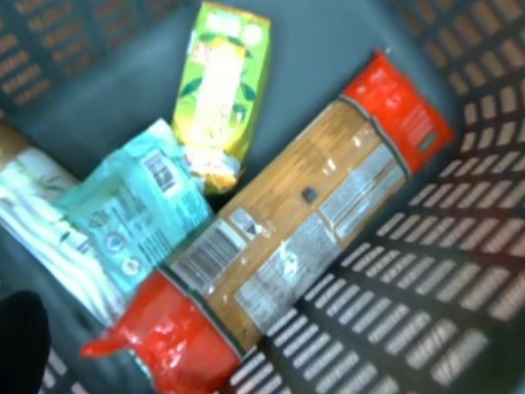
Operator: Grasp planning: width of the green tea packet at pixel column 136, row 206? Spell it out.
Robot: seventy-two millimetres
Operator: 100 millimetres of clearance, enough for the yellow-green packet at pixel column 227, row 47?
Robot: yes
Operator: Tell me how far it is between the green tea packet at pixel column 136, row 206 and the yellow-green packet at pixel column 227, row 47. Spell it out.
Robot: one hundred thirty-one millimetres
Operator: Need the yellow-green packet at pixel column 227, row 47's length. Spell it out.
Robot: one hundred twenty-eight millimetres
